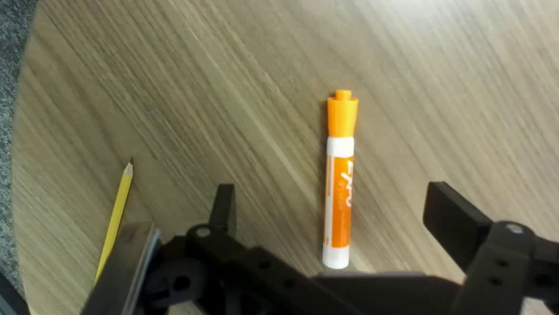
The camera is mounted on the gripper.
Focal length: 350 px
Input: Estimate depth: the surface at x=461, y=238. In centimetres, please. Roughly is fine. Say it as you would aloud.
Output: thirteen centimetres
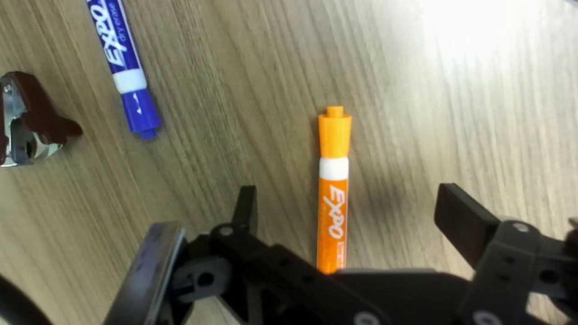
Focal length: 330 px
Input: Estimate depth: the surface at x=359, y=50. In centimetres, please. Roughly is fine. Say it as you would aloud.
Output: nineteen centimetres
